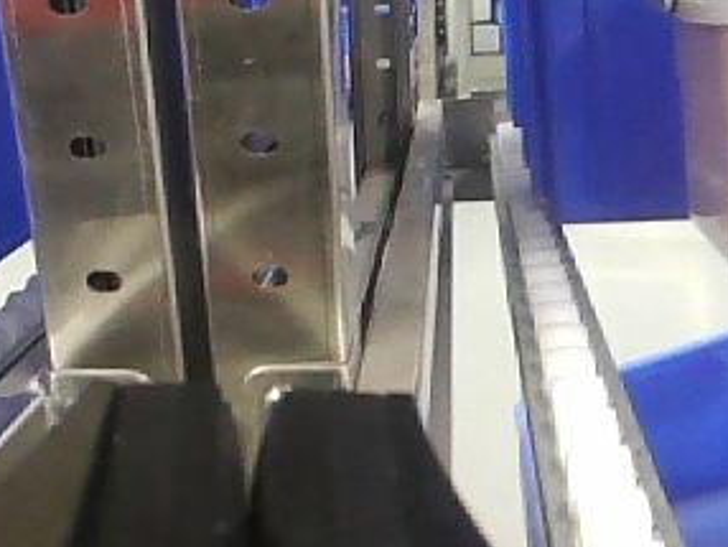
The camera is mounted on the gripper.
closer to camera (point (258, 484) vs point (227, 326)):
Point (258, 484)
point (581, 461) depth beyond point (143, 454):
35 cm
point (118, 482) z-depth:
9 cm
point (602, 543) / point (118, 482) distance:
30 cm
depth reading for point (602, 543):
38 cm
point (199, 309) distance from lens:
44 cm
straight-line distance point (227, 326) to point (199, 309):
1 cm
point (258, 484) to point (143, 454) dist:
1 cm
